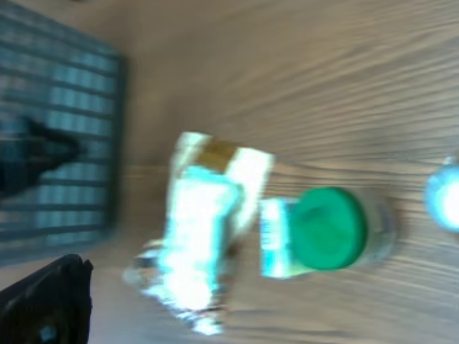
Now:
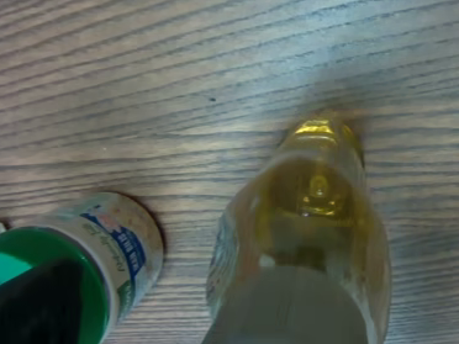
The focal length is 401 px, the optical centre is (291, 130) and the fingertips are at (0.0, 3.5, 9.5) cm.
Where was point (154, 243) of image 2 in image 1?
[395, 225]
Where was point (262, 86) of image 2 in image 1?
out of view
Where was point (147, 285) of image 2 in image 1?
[386, 250]
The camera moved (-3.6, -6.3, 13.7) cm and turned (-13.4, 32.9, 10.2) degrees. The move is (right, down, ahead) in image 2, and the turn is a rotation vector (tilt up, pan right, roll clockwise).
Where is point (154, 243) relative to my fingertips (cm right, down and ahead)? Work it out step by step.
Match in image 1: (395, 225)
Lens distortion: small
Corrected for the turn = (395, 225) rotated by (13.4, -32.9, -10.2) degrees = (165, 129)
Shift in y = 129 - 243 = -114 px
Pixels from centre = 129 - 130 = -1 px
Depth = (focal length · move down - pixels from centre · move ahead) / shift = (401 · (-6.3) - (-1) · 13.7) / (-114) = (-2526.3 - (-13.7)) / (-114) = -2512.6 / (-114) = 22.0 cm
Right of the camera = (x - centre x) · depth / focal length = (154 - 291) · 22.0 / 401 = -7.5 cm
Down from the camera = (y - centre y) · depth / focal length = (243 - 130) · 22.0 / 401 = 6.2 cm
From the fingertips = (right, down, depth) - fingertips = (-7.5, 6.2, 22.0) - (0.0, 3.5, 9.5) = (-7.5, 2.7, 12.5) cm
Is that point where the fingertips would close? no
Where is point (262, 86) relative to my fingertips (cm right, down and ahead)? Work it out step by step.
Match in image 1: out of view, so can't triangulate
Estimated depth ≈ 21.5 cm
Right of the camera = (x - centre x) · depth / focal length = (262 - 291) · 21.5 / 401 = -1.6 cm
Down from the camera = (y - centre y) · depth / focal length = (86 - 130) · 21.5 / 401 = -2.4 cm
From the fingertips = (right, down, depth) - fingertips = (-1.6, -2.4, 21.5) - (0.0, 3.5, 9.5) = (-1.6, -5.9, 12.0) cm
Is that point where the fingertips would close? no
